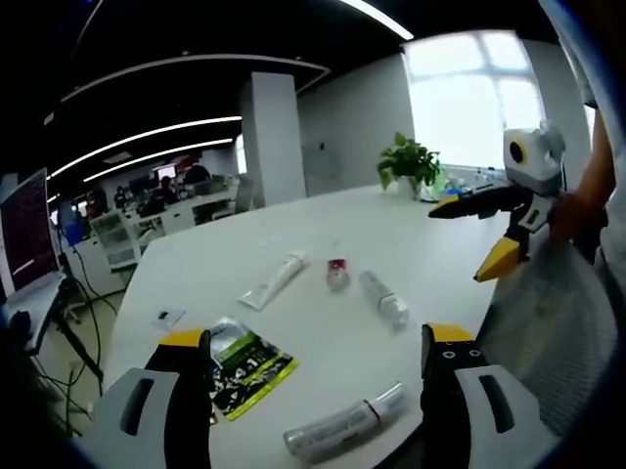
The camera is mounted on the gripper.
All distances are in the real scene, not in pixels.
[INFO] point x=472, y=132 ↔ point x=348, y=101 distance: 1.927 metres.
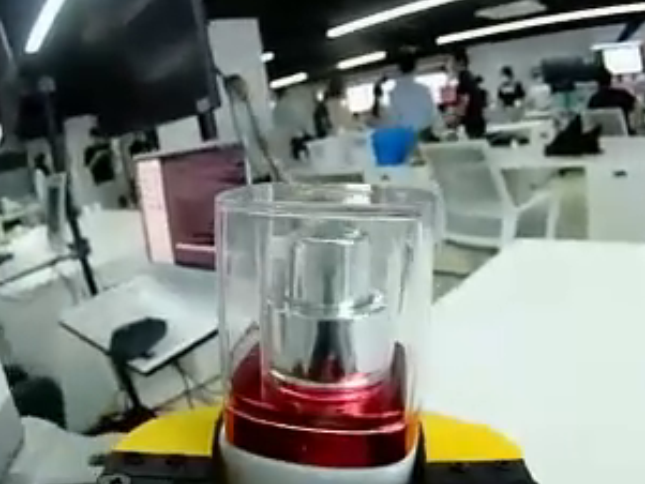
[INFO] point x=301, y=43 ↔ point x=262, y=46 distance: 0.459 metres.
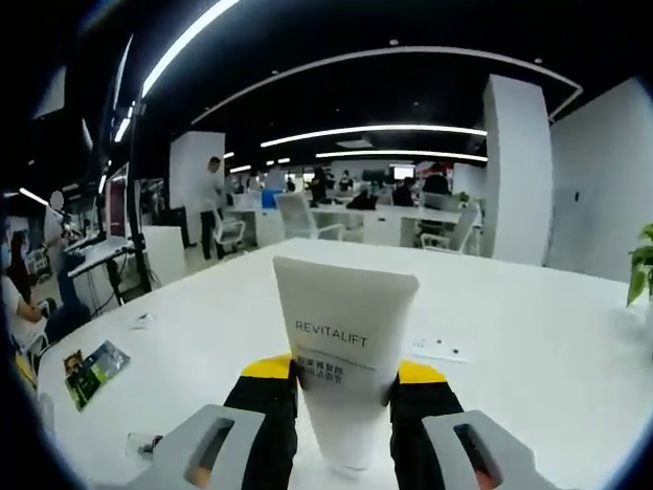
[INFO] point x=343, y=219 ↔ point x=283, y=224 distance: 0.708 metres.
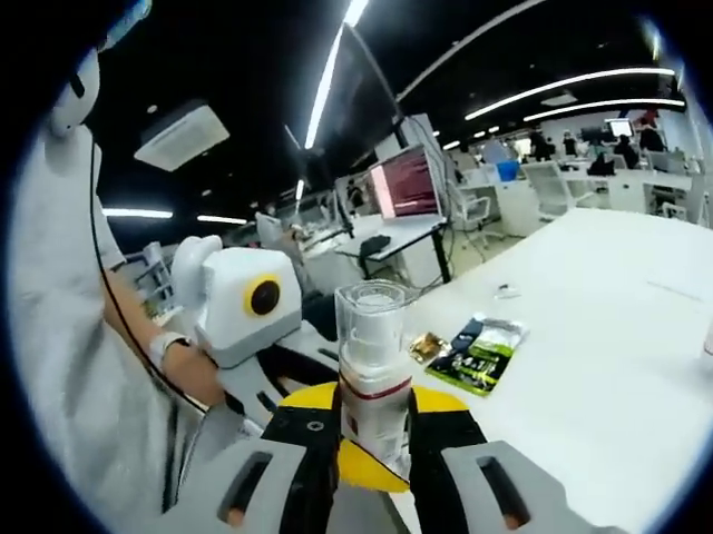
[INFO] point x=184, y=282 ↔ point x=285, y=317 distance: 0.073 metres.
